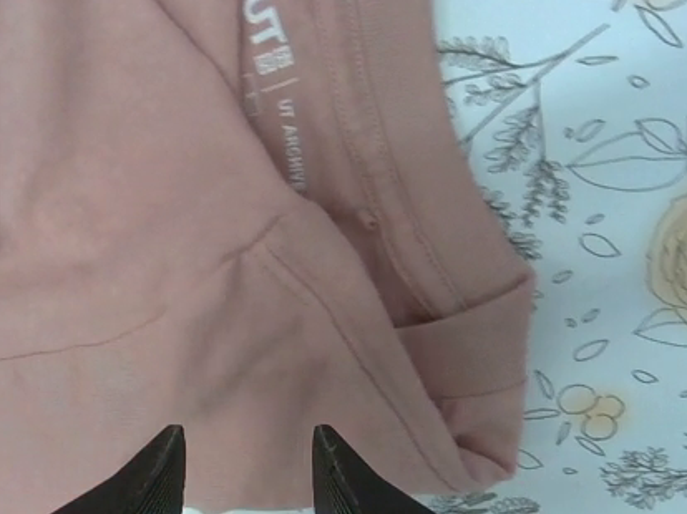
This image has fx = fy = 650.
The side-to-side move that centers the gripper on the pink fabric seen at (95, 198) is 48 mm left.
The forward offset of the pink fabric from the gripper's fingertips along the approach axis is 87 mm.
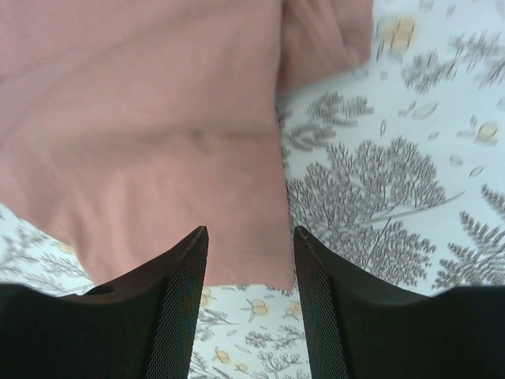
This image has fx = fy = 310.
The side-to-side move that centers the gripper on the pink fabric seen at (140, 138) is 68 mm left.
The forward offset of the pink fabric from the gripper's fingertips along the approach axis is 68 mm.
